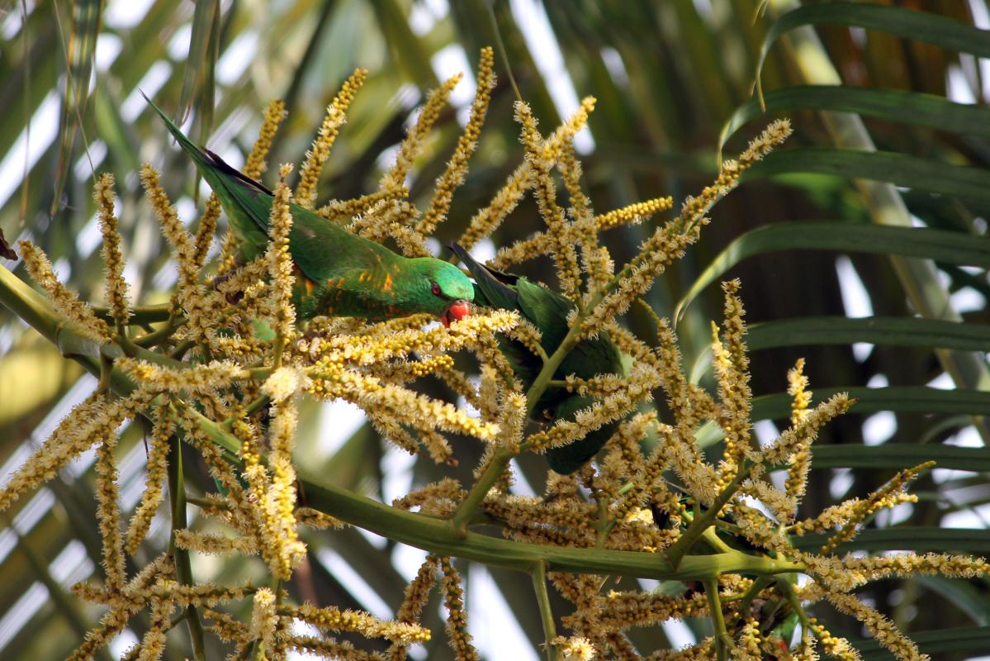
### Measured from the camera, is the green parrot @ (332,254) farther than the green flower stem @ (509,452)? Return JSON.
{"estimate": true}

### How much farther from the viewer is point (331,267) than the yellow flower spike @ (550,202), in millimeters? Return JSON.
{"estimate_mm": 226}

### What's the distance to point (920,335) from the camera position, in millimeters? Return JSON.
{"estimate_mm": 898}

### what depth is point (139,221) at
I need it in millimeters. Return JSON.
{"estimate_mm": 1196}

### What's the spatial distance between the green flower stem @ (509,452) and the yellow flower spike @ (550,202), in millimeters? Return JSON.
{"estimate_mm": 126}

### What is the depth value of point (567,492), in millimeters? Return JSON.
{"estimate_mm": 853}

### How far would I have to move to get from point (567,492) to the green parrot @ (332,254) in a straight line, in millimeters? Return JSON.
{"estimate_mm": 241}

### how far between point (920,335) and point (331,267)
I need it in millimeters. Return JSON.
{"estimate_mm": 365}

